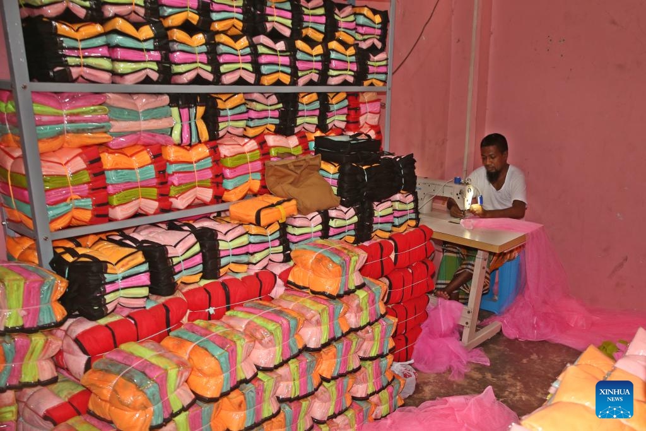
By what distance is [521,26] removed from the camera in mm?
5137

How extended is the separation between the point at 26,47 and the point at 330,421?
2.47 m

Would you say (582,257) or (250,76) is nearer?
(250,76)

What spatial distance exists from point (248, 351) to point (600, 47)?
421 cm

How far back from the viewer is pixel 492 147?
15.8 ft

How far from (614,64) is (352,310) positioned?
3.49 metres

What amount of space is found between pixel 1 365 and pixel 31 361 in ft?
0.37

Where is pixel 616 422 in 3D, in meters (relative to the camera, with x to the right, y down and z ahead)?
(0.98, 0.69, 1.75)

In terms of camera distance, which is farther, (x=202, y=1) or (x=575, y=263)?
(x=575, y=263)

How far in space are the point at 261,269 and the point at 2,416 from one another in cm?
142

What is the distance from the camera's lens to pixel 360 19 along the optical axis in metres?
3.71

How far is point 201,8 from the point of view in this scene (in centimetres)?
280

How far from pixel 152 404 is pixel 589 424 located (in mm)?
1592

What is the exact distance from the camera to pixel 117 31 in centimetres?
251

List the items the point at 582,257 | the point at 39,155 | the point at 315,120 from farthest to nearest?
the point at 582,257 > the point at 315,120 > the point at 39,155

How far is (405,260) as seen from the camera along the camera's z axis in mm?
3725

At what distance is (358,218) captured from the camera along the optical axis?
3492 millimetres

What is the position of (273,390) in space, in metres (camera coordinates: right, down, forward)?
(-0.24, 0.86, 2.57)

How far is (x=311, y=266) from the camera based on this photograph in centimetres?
297

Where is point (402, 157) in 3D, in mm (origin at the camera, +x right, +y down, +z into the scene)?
(564, -413, 3734)

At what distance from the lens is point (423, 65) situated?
512 cm

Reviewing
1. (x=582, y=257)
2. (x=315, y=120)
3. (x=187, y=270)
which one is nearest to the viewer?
(x=187, y=270)

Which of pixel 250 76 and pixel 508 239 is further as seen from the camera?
pixel 508 239
